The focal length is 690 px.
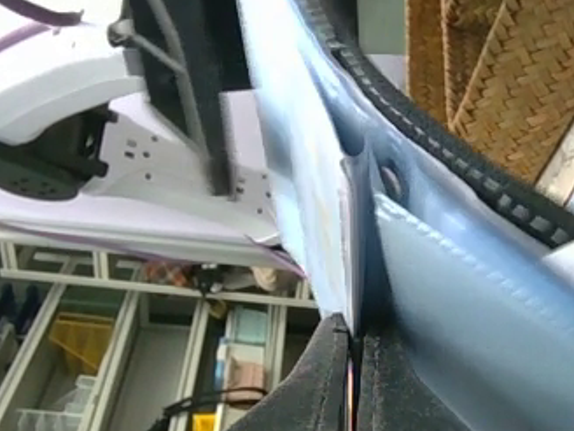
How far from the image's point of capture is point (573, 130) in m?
0.347

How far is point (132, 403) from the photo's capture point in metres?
2.890

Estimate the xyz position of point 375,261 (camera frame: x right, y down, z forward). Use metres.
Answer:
(0.015, 0.008, 0.113)

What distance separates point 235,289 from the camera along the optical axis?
3054 millimetres

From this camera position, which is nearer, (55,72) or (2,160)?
(55,72)

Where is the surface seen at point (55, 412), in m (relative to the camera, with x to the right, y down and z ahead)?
(-0.869, 0.751, 2.734)

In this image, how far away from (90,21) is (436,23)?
27.0cm

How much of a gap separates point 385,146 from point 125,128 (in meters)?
0.510

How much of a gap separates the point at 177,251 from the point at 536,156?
77.4cm

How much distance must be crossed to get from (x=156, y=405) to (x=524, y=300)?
2.945 metres

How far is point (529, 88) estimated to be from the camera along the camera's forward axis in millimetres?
323

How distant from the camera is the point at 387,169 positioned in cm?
10.9

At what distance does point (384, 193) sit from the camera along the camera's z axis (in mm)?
109

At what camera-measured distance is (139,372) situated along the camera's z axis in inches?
119.47

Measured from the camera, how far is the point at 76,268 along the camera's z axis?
3.175m

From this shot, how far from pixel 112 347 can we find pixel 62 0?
90.44 inches

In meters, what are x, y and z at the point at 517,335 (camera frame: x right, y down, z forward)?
(0.031, 0.016, 0.090)

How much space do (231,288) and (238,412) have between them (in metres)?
0.596

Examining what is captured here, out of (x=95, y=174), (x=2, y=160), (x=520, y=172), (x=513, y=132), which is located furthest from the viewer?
(x=95, y=174)

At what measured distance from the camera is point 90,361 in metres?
2.975

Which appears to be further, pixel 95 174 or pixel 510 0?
pixel 95 174

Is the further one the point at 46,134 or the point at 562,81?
the point at 46,134

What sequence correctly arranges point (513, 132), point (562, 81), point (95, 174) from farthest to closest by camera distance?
point (95, 174)
point (513, 132)
point (562, 81)
